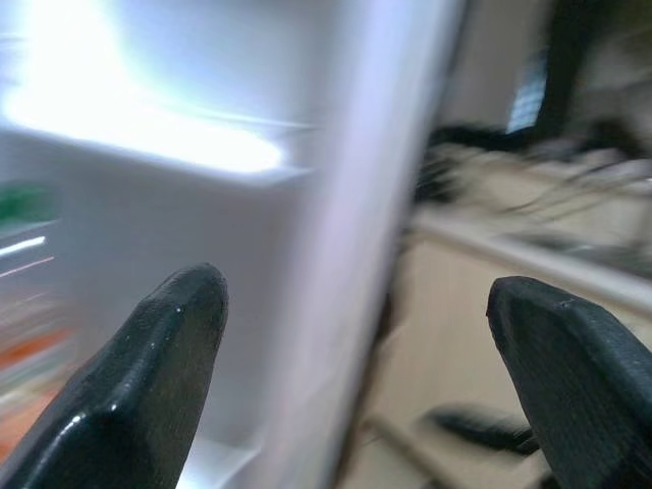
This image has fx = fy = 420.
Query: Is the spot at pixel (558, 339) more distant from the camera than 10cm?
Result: No
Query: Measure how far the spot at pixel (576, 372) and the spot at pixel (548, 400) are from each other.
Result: About 1.1cm
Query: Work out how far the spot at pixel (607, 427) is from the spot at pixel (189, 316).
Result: About 6.9cm
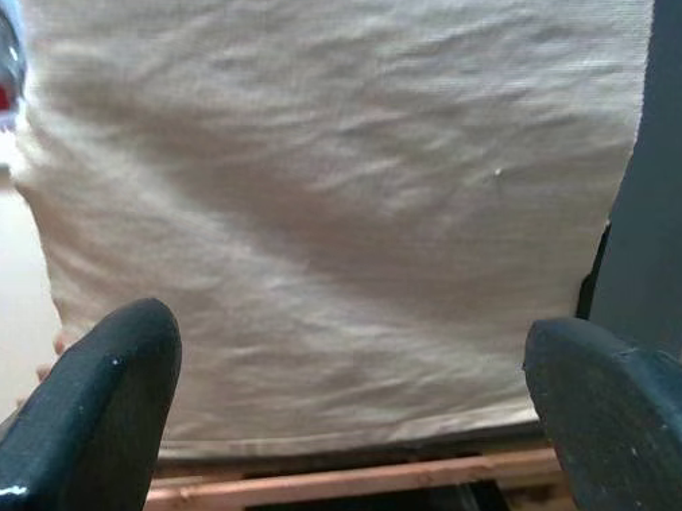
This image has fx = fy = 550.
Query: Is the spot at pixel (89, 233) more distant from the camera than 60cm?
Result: No
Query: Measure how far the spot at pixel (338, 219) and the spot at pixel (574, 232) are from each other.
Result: About 14.0cm
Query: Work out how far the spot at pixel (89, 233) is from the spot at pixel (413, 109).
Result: About 17.9cm
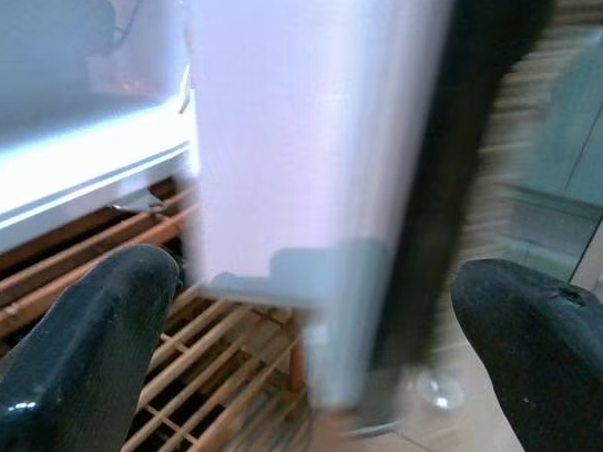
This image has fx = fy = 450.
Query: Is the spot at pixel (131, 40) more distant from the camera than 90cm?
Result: No
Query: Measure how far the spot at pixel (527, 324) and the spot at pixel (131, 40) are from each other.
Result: About 63.6cm
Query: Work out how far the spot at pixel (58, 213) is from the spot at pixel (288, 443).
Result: About 71.4cm
